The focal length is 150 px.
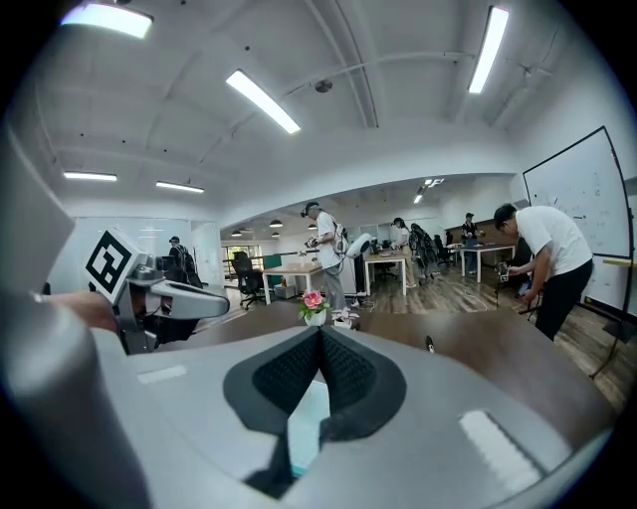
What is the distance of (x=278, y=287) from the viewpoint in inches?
120.70

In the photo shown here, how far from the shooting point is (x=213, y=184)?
3.717m

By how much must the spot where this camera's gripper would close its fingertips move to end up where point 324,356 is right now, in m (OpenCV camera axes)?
(0.009, 0.023, -0.011)

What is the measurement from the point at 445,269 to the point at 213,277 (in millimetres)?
7009

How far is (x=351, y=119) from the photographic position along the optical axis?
230.5 centimetres

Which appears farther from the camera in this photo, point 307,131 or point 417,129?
point 307,131

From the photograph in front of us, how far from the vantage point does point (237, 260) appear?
2.712m

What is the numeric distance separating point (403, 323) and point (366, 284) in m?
2.352

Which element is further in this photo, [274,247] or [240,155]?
[274,247]

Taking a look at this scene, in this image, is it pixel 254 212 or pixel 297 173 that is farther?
pixel 254 212

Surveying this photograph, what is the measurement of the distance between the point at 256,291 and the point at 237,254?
82.5 centimetres

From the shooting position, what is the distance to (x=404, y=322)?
481 mm

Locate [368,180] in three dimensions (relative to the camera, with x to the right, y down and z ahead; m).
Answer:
(0.851, -1.293, 2.501)

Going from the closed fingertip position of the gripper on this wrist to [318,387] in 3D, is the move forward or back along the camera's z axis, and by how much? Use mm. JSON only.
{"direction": "forward", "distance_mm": 111}

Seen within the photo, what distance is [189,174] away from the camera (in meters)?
2.889

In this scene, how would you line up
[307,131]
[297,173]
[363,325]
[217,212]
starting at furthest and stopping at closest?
[217,212], [297,173], [307,131], [363,325]

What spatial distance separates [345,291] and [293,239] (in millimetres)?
2726

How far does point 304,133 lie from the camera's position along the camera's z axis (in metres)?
2.638

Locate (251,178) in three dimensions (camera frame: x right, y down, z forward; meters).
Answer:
(-1.935, -2.023, 3.672)

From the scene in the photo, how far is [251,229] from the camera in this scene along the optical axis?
4.681m

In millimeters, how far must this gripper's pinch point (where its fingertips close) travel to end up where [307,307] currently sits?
430

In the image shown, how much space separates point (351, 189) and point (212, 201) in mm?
4473

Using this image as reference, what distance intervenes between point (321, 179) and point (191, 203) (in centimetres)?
396.3

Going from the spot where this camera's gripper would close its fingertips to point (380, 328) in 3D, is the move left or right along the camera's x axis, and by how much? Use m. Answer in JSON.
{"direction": "right", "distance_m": 0.216}

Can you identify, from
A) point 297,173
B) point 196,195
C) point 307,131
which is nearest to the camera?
point 307,131

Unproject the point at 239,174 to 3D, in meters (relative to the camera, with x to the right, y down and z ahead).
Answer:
(-2.299, -2.166, 3.619)

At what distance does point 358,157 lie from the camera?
8.254 feet
